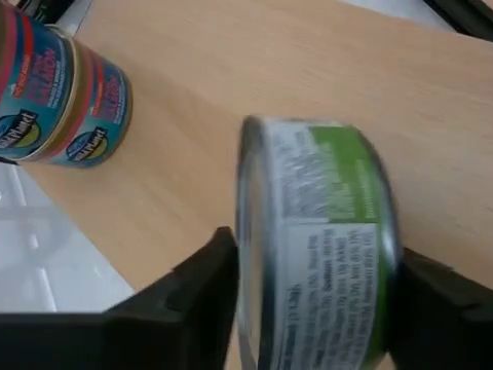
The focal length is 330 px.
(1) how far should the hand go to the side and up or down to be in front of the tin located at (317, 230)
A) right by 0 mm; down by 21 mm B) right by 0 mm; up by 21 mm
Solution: B)
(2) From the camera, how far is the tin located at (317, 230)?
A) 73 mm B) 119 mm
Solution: A)
